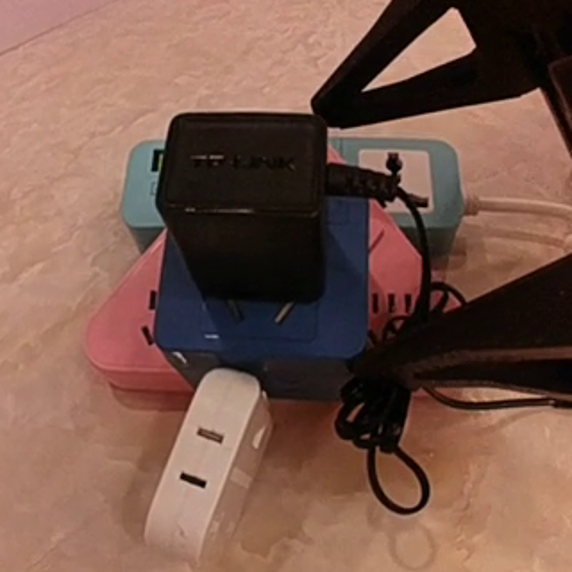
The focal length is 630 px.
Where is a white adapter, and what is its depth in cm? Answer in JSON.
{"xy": [210, 463], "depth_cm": 16.2}
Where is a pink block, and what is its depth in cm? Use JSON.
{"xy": [120, 344], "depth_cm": 22.0}
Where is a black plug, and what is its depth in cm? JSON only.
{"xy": [245, 226], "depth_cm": 13.3}
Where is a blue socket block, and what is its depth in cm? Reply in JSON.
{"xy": [283, 336], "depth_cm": 16.9}
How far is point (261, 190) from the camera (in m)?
0.13
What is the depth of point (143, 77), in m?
0.44
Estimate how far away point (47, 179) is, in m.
0.36
